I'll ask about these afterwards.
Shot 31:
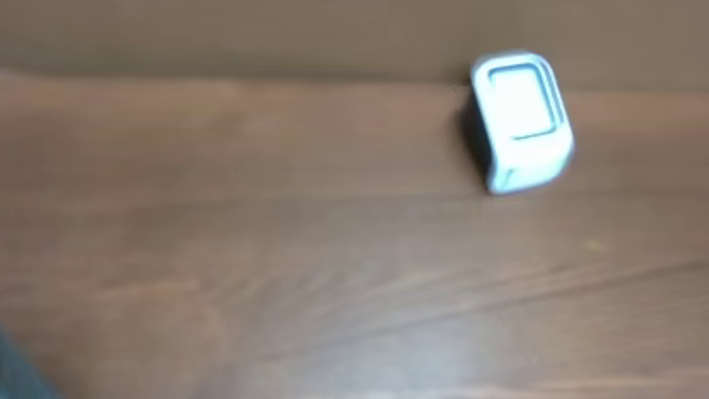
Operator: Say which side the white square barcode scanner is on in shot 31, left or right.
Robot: right
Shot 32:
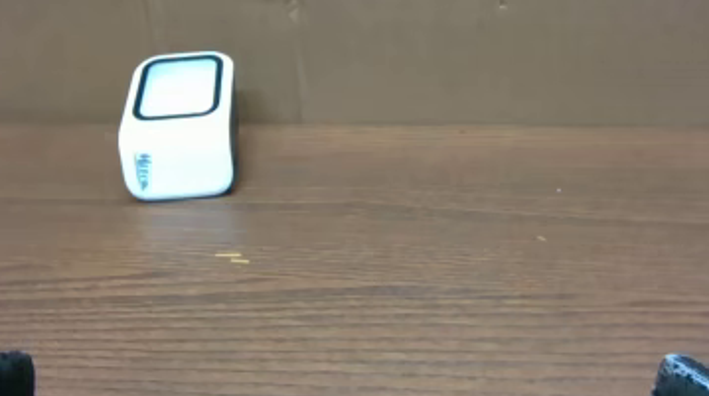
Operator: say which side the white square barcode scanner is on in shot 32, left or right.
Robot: left
